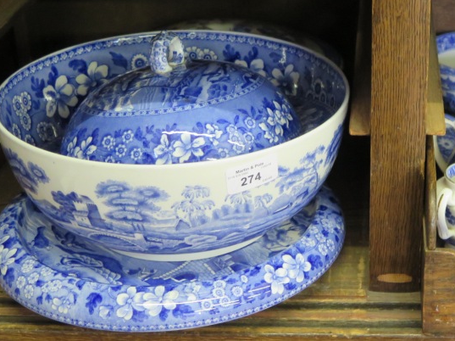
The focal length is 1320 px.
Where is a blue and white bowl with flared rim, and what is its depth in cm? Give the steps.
Position in the image: (171, 190)
Opposite edges: (4, 151), (337, 148)
Size in the image = √((337 - 4)² + (151 - 148)²) = 333 px
Actual size ≈ 25.3 cm
Distance = focal length · actual size / size in the image = 1320 · 25.3 / 333 = 100.3 cm
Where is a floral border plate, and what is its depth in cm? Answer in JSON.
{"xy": [157, 284], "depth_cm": 101.5}
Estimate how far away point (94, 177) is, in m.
0.957
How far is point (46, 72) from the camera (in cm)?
112.2
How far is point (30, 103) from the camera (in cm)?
110.5
